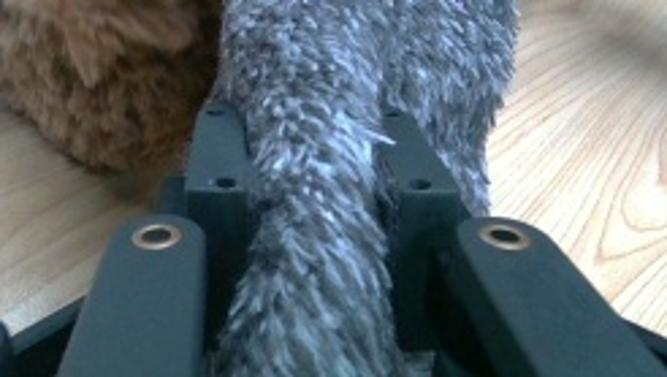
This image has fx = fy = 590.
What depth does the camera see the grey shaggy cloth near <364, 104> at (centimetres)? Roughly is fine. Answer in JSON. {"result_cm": 9}
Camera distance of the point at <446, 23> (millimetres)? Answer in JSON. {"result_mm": 109}
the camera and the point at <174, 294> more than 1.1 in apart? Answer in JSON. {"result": true}
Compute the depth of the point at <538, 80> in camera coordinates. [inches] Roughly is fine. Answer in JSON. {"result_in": 12}
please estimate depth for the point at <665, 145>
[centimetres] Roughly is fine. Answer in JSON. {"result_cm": 31}
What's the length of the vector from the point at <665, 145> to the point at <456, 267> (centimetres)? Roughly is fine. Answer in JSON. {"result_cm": 28}
